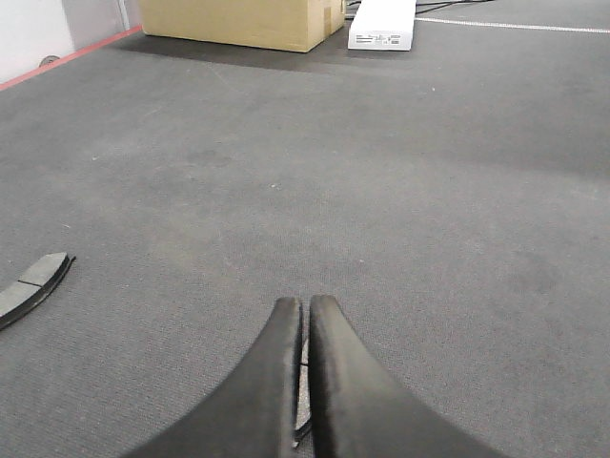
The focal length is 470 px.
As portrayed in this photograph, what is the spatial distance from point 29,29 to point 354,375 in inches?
47.26

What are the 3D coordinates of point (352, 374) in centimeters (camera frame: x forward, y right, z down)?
(8.1, 0.8, 2.8)

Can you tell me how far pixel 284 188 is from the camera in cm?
61.0

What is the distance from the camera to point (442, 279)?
467mm

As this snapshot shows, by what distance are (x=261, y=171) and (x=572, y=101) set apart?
1.821ft

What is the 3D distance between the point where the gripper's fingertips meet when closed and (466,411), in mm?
290

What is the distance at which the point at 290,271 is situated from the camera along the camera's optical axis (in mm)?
483

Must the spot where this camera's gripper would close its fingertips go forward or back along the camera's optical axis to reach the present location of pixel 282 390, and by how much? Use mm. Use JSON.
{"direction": "back", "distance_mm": 45}

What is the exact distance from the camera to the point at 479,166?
2.102ft

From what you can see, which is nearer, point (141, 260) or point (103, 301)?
point (103, 301)

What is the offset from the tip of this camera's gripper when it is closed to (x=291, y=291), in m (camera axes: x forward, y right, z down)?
(0.340, -0.012, 0.047)

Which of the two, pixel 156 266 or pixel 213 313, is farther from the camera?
pixel 156 266

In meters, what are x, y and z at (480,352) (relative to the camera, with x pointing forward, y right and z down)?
(0.396, 0.149, 0.117)

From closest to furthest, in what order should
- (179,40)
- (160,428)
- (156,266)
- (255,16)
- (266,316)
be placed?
(160,428) < (266,316) < (156,266) < (255,16) < (179,40)

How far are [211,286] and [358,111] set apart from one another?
45.5cm

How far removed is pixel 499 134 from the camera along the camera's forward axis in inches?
28.24

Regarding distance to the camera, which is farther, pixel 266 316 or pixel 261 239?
pixel 261 239

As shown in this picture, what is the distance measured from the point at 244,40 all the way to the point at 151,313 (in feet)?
2.686

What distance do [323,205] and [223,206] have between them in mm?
123

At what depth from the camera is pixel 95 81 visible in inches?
37.45

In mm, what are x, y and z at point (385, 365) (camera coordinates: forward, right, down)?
(389, 68, 126)

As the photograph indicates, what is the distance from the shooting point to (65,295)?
0.467 meters

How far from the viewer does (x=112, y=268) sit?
0.495 m

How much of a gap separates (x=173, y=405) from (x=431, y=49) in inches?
36.97

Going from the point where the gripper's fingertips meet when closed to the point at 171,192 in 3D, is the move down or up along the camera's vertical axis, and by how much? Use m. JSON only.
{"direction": "up", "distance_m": 0.057}

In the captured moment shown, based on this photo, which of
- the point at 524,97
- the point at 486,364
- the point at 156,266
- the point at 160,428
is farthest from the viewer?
the point at 524,97

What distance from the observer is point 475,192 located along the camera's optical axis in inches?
23.29
